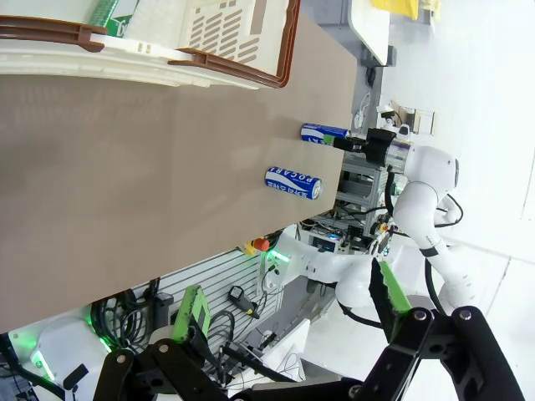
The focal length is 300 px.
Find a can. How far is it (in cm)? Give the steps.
Pixel: (299, 184)
Edges: (266, 174), (322, 191)
Size in pixels = sqrt((322 - 266)**2 + (191 - 174)**2) = 59 px
Real size ~ 13.9 cm
Distance = focal length * real size / size in pixels = 300 * 13.9 / 59 = 70.7 cm
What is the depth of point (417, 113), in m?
2.61
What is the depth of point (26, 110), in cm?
26.3
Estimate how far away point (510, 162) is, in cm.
334.6
